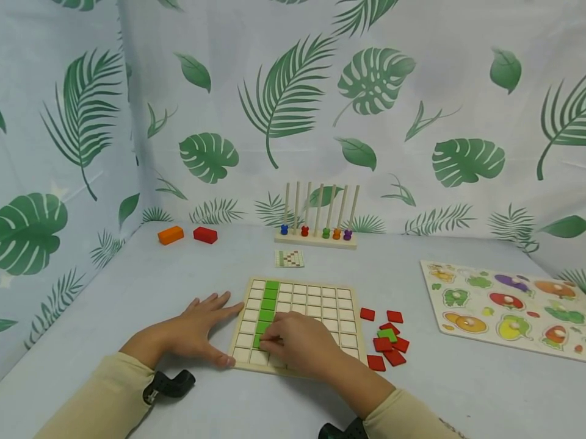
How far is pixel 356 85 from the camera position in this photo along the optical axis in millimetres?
597

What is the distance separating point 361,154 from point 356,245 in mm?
247

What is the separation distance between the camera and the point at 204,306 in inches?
20.95

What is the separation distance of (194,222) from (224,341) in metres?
0.43

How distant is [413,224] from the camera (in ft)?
2.69

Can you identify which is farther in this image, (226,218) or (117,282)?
(226,218)

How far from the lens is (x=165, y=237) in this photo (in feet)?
2.40

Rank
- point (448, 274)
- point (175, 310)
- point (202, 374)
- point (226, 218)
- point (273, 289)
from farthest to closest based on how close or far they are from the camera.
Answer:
point (226, 218), point (448, 274), point (273, 289), point (175, 310), point (202, 374)

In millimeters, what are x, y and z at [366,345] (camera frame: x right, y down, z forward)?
(121, 233, 509)

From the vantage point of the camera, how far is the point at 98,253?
1.977 ft

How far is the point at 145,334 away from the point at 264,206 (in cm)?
46.3

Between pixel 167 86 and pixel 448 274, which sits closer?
pixel 167 86

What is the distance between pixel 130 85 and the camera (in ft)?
2.01

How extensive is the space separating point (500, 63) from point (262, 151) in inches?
18.51

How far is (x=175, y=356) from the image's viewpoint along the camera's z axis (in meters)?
0.44

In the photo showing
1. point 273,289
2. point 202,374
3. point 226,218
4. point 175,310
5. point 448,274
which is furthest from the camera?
point 226,218

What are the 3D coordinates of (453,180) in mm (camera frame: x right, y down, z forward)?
(374, -103, 744)

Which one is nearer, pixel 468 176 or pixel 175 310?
pixel 175 310

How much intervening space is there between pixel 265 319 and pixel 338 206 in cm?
35.5

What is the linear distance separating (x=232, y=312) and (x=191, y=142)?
0.43m

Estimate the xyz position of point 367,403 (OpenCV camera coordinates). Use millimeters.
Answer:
(87, 242, 362)

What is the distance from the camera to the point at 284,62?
22.97 inches

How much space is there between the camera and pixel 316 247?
2.484 ft
